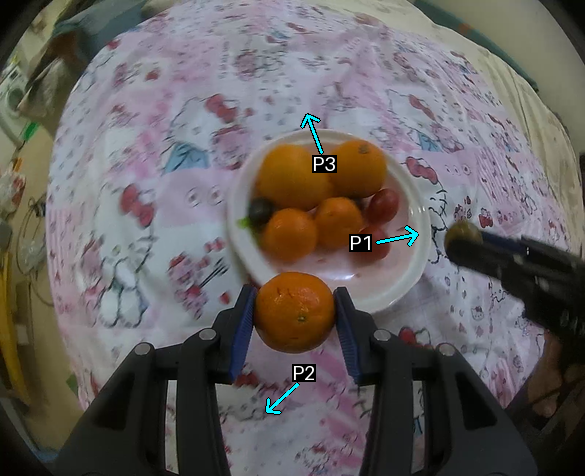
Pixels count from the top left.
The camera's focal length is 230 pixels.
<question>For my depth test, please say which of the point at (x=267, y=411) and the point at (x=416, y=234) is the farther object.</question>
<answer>point at (x=416, y=234)</answer>
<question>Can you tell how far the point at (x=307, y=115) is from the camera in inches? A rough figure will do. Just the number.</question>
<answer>10</answer>
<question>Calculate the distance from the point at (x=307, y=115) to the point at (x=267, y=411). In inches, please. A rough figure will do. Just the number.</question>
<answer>12</answer>
